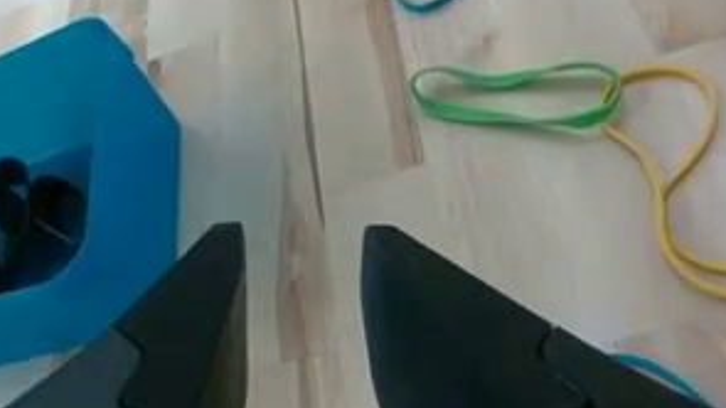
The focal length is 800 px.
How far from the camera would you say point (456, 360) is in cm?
7.7

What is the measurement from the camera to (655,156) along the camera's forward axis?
0.908 feet

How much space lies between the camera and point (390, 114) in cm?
32.5

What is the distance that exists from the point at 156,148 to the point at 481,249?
14.4cm

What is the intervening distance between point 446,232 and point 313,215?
0.055m

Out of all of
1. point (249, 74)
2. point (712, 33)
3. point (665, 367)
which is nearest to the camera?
point (665, 367)

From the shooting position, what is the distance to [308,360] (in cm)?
29.1

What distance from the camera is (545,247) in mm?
277

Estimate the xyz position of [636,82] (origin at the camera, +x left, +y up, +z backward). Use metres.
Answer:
(-0.093, 0.043, -0.291)

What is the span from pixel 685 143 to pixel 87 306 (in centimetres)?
21.3

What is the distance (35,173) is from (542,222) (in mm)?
252

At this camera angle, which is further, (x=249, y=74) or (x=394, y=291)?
(x=249, y=74)

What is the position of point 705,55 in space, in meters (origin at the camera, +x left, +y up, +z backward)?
(-0.114, 0.051, -0.286)

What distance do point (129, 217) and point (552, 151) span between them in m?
0.157

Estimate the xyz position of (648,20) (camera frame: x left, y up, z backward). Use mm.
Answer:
(-101, 66, -299)

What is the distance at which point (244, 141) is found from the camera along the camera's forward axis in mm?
349

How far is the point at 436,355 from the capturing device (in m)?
0.082

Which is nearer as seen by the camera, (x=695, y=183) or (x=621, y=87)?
(x=695, y=183)

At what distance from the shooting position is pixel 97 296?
0.932ft

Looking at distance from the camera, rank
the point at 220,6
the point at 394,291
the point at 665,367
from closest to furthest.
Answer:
the point at 394,291
the point at 665,367
the point at 220,6

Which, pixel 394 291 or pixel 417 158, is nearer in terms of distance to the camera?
pixel 394 291

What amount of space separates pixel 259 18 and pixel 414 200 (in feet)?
0.443

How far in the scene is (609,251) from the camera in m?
0.269
